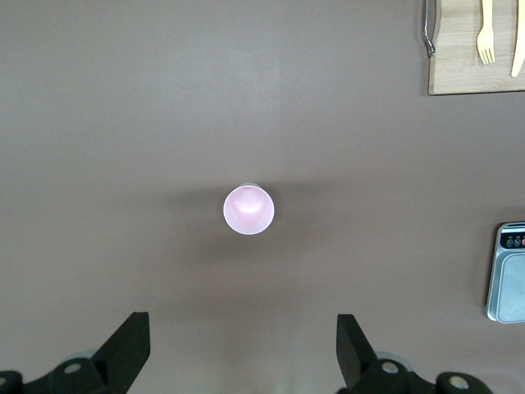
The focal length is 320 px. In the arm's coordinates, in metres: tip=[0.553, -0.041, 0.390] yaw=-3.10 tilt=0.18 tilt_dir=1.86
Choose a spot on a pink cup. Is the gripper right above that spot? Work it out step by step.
Pink cup: at (248, 210)
Going straight down, the gripper lands at: (248, 176)
Offset right in the picture: about -0.001 m
Offset up in the picture: about -0.059 m
Picture right, in the arm's axes = (cos(yaw), sin(yaw)) = (cos(-3.10), sin(-3.10)) = (-0.999, -0.042)
Picture up, in the arm's axes = (-sin(yaw), cos(yaw)) = (0.042, -0.999)
Move = offset right * picture right + offset up * picture up = -0.001 * (-0.999, -0.042) + (-0.059) * (0.042, -0.999) = (-0.001, 0.059) m
Goal = tip + move = (0.553, -0.041) + (-0.001, 0.059) = (0.552, 0.018) m
Distance to move = sqrt((-0.001)^2 + 0.059^2) = 0.059 m
Lined up (within 0.02 m)? 0.059 >= 0.02, so no
